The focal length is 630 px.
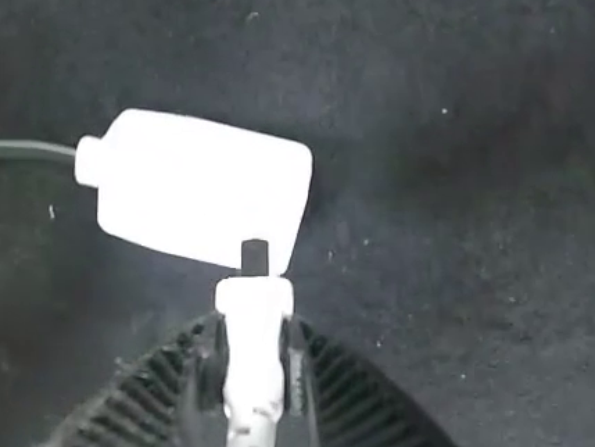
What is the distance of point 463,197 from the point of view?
166 millimetres

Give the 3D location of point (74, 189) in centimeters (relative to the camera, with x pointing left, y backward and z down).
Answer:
(5.9, -16.7, -0.9)

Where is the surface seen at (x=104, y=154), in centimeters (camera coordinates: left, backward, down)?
(4.4, -14.5, -1.6)

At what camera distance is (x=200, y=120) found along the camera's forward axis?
15.4 centimetres

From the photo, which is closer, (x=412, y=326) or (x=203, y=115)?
(x=203, y=115)

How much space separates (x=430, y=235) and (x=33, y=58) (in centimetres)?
10.9

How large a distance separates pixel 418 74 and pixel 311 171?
3.5 centimetres

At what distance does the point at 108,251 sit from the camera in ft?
0.588

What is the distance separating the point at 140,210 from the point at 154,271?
1.62 inches

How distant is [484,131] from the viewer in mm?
154

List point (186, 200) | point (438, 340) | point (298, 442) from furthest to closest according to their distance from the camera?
1. point (298, 442)
2. point (438, 340)
3. point (186, 200)

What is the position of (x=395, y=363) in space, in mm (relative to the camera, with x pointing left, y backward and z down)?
(-32, -203, 45)

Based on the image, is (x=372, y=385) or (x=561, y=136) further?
(x=561, y=136)

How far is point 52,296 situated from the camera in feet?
0.624

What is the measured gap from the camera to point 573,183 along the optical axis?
0.163 m

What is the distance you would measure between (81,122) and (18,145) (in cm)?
1.8

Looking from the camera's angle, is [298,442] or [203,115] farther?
[298,442]

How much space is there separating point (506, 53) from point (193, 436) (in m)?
0.105

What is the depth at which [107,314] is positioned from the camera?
0.194 metres

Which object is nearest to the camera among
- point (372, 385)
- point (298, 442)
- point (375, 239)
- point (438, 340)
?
point (372, 385)

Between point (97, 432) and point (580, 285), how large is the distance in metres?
0.143

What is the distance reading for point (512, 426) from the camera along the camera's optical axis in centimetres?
22.1

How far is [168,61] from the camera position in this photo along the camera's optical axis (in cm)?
14.6
